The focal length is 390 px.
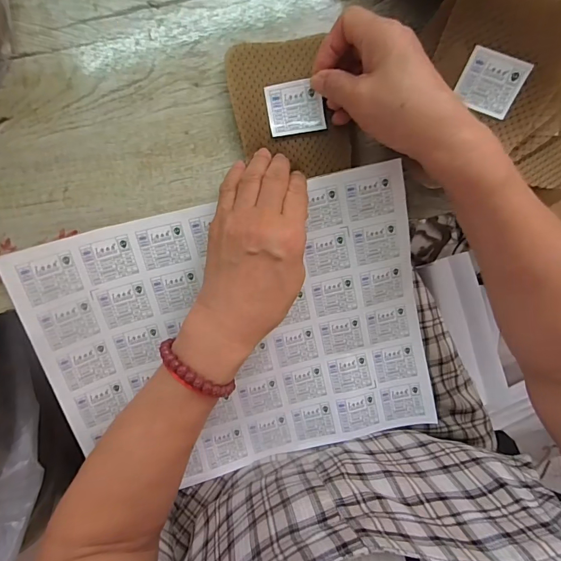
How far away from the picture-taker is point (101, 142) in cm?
32.9

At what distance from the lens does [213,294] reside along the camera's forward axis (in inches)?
10.86

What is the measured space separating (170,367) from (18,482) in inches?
15.21

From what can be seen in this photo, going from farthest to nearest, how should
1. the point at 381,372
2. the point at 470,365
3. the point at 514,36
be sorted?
the point at 470,365
the point at 381,372
the point at 514,36

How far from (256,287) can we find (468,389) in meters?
0.298

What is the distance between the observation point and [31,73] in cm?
32.0

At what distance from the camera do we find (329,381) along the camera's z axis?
0.377m

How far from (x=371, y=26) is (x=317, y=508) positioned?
11.99 inches

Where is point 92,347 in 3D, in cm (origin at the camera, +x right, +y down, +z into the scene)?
(-15.9, 5.7, 32.7)

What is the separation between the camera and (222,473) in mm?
369

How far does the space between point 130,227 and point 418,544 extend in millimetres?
294

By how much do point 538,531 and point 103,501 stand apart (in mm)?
273

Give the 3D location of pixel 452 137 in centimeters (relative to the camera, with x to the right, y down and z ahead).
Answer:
(10.9, -9.0, 25.5)

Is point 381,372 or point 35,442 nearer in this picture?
point 381,372

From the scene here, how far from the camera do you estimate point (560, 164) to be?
34.0 cm

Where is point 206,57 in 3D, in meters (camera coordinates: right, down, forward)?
(-0.061, -0.182, 0.334)

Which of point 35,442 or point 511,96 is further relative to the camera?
point 35,442

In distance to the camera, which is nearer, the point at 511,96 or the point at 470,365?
the point at 511,96

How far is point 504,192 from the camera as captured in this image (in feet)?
0.863

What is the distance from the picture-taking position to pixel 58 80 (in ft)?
1.057

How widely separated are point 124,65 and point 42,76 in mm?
64

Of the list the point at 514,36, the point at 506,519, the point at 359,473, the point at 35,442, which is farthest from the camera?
the point at 35,442

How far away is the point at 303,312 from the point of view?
36.2cm
